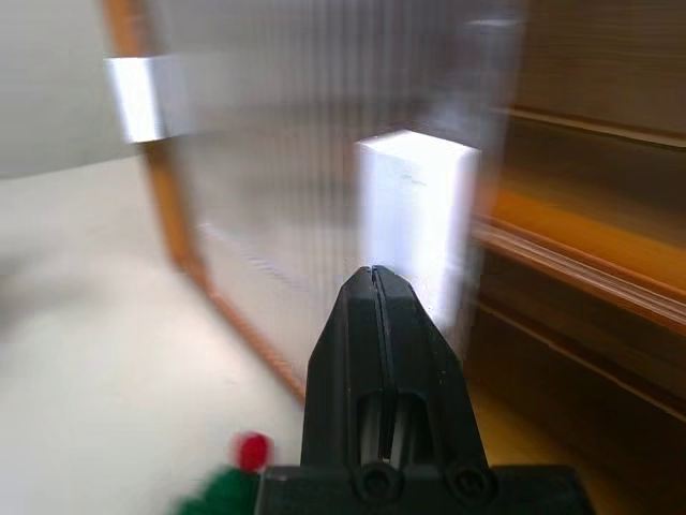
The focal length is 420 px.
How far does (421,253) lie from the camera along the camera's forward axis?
9.7cm

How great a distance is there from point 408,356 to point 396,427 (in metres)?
0.01

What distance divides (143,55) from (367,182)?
10.40 inches

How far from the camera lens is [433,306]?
10.3 cm

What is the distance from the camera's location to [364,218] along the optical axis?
0.357 feet

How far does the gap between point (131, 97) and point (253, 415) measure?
0.24 m

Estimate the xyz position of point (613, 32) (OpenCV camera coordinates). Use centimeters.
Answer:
(9.0, -7.3, 13.5)

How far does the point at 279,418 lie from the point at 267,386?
2.7 centimetres

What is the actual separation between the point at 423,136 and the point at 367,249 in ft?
0.10

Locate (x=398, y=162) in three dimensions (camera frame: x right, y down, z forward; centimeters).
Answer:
(1.4, -2.1, 9.3)

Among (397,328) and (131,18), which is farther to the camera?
(131,18)

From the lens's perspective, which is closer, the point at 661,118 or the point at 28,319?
the point at 661,118

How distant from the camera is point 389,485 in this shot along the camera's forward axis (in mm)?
57

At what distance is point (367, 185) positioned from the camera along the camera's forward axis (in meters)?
0.10

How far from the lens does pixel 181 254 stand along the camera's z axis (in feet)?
1.20

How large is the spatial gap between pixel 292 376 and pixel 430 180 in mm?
201

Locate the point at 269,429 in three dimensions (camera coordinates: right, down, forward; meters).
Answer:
(-0.039, 0.100, 0.243)

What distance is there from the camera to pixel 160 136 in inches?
12.51

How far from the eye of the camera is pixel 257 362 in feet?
0.95

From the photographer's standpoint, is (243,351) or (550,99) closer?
(550,99)

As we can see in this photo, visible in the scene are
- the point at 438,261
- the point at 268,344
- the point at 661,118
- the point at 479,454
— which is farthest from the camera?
the point at 268,344

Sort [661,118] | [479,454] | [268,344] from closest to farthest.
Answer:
[479,454], [661,118], [268,344]

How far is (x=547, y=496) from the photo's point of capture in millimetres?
59
